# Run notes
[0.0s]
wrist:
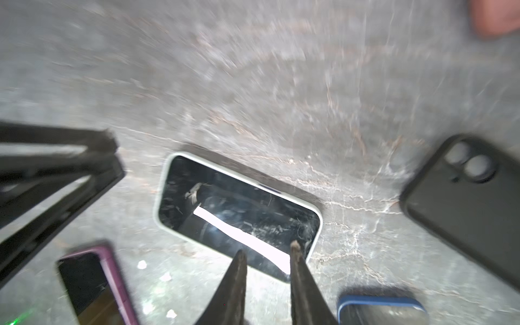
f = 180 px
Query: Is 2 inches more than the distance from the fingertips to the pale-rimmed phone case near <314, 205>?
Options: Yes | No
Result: No
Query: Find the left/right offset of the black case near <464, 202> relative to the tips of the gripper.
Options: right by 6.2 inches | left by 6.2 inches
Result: right by 6.2 inches
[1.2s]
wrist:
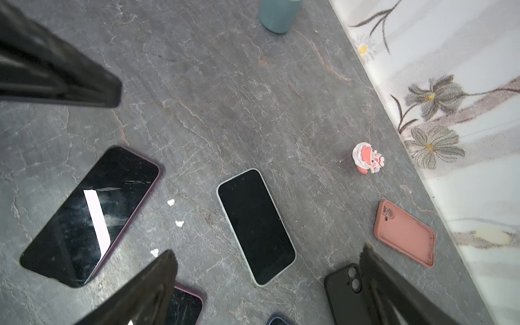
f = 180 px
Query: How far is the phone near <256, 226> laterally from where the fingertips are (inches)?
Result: left by 0.5 inches
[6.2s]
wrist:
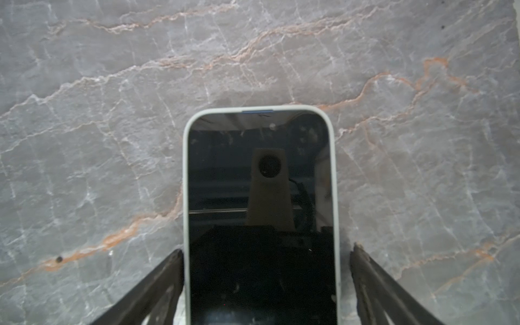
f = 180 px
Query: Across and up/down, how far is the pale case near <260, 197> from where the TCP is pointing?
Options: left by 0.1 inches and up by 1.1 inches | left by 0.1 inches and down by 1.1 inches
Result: left by 0.1 inches and up by 1.1 inches
